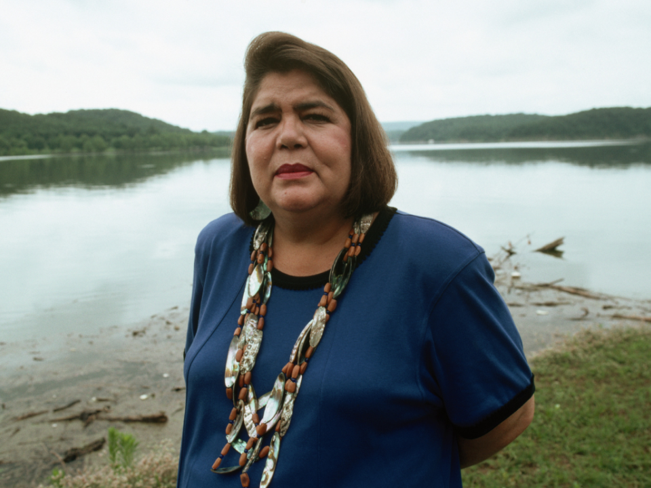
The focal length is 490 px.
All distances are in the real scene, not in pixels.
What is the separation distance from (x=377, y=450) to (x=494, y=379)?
1.38 feet

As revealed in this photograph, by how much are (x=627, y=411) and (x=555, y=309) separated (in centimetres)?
429

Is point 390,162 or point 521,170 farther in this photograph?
point 521,170

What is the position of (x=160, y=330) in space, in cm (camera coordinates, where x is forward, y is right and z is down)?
(788, -264, 138)

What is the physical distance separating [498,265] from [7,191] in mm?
29699

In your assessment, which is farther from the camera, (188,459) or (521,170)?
(521,170)

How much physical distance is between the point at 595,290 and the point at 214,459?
32.8ft

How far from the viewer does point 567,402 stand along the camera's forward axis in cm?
458

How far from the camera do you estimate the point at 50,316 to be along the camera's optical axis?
875 cm

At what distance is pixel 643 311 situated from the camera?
8.32 m

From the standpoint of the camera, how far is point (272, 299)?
1.77m

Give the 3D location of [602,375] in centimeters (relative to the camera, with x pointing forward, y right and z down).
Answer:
(510, 284, 135)

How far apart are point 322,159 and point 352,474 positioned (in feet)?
3.33

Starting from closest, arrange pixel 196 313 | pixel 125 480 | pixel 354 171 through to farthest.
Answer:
1. pixel 354 171
2. pixel 196 313
3. pixel 125 480

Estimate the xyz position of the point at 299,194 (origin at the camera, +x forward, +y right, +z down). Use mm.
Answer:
(1691, -89, -168)

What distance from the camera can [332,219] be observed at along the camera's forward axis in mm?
1826

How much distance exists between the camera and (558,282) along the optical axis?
10534 mm

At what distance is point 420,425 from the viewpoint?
5.15 ft

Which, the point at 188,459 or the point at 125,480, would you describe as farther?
the point at 125,480

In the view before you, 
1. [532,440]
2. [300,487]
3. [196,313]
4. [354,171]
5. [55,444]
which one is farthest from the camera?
[55,444]

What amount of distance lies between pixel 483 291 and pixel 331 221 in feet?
1.95

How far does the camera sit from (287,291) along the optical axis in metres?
1.75

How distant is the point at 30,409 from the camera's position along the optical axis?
17.7 ft
